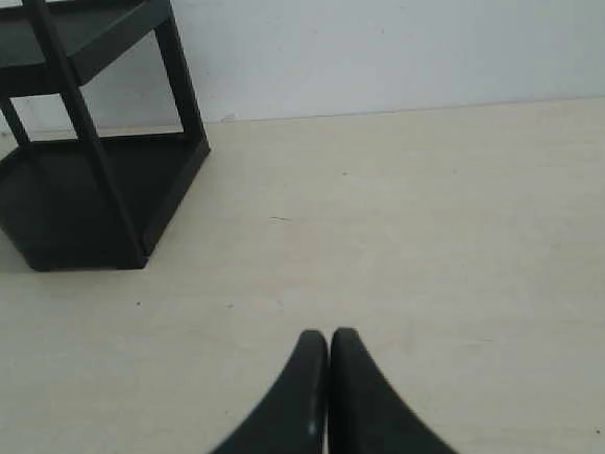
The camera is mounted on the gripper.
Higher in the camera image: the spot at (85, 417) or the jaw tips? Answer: the jaw tips
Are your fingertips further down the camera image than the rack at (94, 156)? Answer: yes
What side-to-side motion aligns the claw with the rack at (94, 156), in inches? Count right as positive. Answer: -7.0
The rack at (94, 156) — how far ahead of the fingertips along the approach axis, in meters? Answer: 0.291
